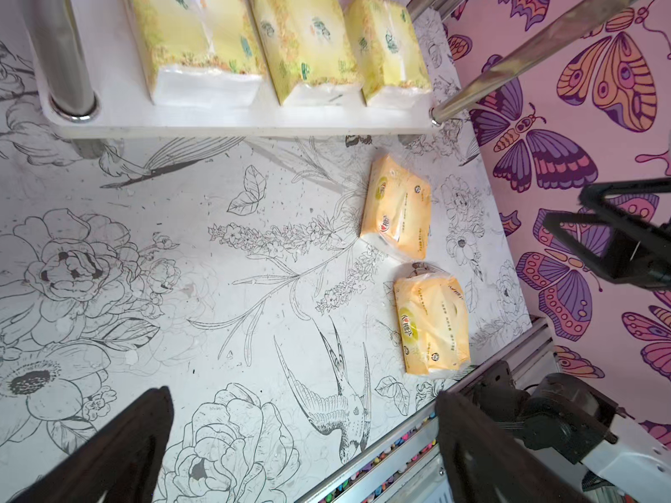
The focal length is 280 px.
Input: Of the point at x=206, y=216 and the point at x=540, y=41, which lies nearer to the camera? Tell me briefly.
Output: Going with the point at x=206, y=216.
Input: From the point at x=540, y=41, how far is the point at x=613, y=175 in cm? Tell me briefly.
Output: It comes to 34.3 cm.
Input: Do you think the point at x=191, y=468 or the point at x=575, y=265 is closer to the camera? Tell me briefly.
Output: Should be the point at x=191, y=468.
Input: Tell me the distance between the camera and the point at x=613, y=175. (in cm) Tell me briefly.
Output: That's 55.4 cm.
